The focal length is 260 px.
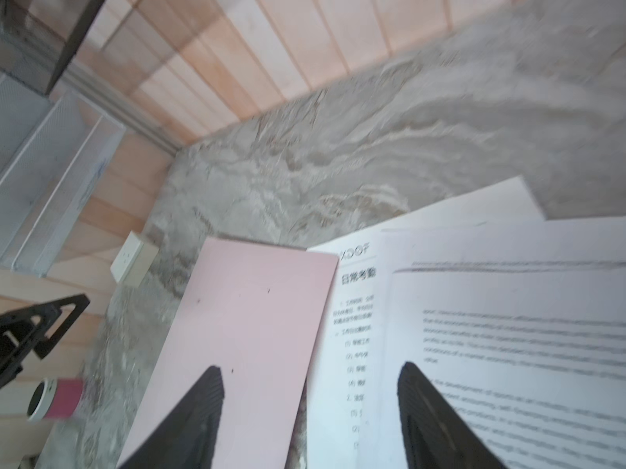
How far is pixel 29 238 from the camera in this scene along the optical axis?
1.464 feet

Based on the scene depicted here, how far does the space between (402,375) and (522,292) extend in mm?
145

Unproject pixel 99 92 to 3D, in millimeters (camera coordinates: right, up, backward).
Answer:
(-504, 316, -597)

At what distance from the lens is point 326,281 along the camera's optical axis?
0.273m

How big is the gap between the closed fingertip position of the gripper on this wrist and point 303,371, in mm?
165

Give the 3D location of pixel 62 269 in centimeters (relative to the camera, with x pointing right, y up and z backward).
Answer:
(-56.9, -7.5, -57.6)

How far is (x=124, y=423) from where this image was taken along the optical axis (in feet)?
1.251

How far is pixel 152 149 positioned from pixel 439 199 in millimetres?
770

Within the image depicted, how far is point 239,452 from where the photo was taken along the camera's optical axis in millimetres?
248

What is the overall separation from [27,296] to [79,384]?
21.4 cm

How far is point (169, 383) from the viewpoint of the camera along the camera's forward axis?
328 millimetres

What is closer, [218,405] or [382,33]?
[218,405]

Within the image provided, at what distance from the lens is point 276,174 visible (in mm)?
401

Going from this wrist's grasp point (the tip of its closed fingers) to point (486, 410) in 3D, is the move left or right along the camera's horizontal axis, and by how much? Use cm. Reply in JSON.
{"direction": "right", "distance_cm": 11.4}

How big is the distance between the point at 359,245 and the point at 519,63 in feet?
0.714

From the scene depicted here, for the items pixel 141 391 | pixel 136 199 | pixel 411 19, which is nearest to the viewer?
pixel 411 19

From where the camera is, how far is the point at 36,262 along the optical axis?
452 mm

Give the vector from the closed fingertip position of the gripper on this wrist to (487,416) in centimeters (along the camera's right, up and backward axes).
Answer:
(11.3, -5.8, -7.5)

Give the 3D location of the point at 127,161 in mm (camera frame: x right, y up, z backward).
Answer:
(-491, 182, -675)

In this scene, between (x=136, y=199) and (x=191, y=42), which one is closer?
(x=191, y=42)

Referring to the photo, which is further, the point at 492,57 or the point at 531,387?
the point at 492,57

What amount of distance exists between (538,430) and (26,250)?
703mm

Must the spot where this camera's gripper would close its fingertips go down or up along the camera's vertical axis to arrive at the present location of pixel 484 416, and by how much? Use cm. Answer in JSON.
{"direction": "down", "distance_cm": 5.8}

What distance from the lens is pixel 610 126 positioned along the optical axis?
0.193m

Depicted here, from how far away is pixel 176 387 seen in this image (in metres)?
0.317

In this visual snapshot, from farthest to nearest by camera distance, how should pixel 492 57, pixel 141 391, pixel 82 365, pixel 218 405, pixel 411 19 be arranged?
pixel 82 365 → pixel 141 391 → pixel 411 19 → pixel 492 57 → pixel 218 405

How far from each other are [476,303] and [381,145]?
7.30 inches
